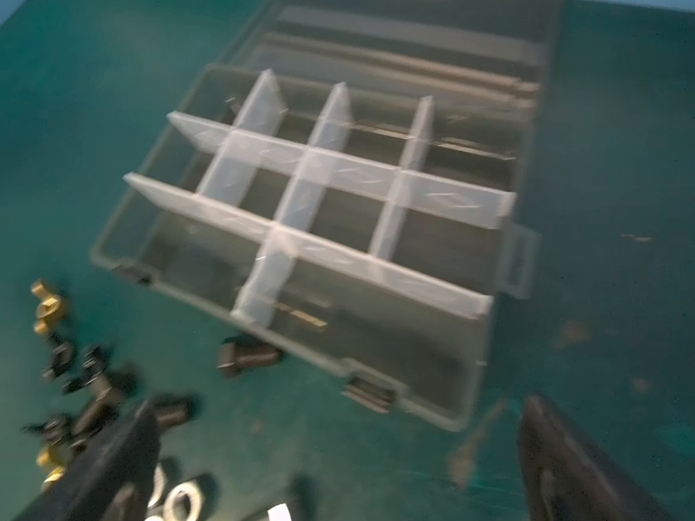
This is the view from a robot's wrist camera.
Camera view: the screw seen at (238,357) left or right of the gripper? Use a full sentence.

To reach the screw seen at (238,357), the hand has to go left.

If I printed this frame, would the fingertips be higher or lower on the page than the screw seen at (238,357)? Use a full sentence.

The fingertips are lower in the frame.

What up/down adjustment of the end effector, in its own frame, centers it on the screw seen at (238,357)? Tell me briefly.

Move 132 mm down.

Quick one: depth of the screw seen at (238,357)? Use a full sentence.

Along the camera's viewing axis, the screw seen at (238,357) is 292 mm out.

